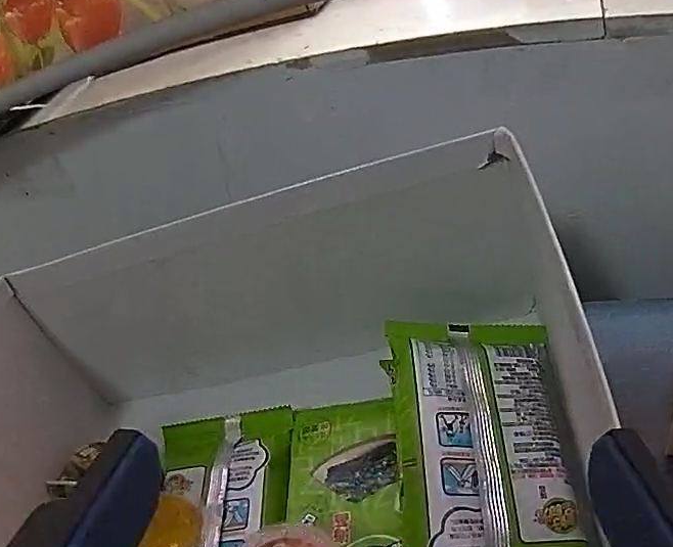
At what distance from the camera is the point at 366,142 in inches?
15.93

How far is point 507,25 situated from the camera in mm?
321

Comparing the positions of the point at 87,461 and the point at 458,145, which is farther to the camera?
the point at 87,461

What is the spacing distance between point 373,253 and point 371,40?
14.6cm

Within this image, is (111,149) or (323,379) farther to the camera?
(111,149)

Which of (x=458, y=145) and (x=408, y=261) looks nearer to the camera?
(x=458, y=145)

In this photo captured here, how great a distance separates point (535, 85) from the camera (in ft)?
1.104

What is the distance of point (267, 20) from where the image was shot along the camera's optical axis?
0.441 m

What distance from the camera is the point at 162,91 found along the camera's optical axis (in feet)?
1.413

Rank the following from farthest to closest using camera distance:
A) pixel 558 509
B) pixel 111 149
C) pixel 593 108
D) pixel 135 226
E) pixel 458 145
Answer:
1. pixel 135 226
2. pixel 111 149
3. pixel 593 108
4. pixel 458 145
5. pixel 558 509

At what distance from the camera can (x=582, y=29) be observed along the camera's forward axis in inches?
12.03

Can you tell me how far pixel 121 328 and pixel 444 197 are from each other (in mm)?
193

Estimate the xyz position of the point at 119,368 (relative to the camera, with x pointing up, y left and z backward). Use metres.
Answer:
(-0.058, 0.134, -0.366)

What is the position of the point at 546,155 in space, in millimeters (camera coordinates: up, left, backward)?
(72, -128, -363)

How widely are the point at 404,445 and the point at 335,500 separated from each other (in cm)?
5.0

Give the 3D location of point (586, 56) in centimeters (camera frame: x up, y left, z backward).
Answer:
(12.0, -13.8, -31.3)

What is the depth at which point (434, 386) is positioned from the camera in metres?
0.260

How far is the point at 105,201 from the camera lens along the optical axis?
535 millimetres

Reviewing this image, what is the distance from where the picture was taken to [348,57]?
36.7 centimetres

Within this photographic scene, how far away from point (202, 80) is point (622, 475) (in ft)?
1.278

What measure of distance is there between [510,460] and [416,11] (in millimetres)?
279

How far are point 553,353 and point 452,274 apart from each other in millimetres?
64

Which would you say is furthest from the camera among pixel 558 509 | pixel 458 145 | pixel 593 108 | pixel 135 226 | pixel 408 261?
pixel 135 226
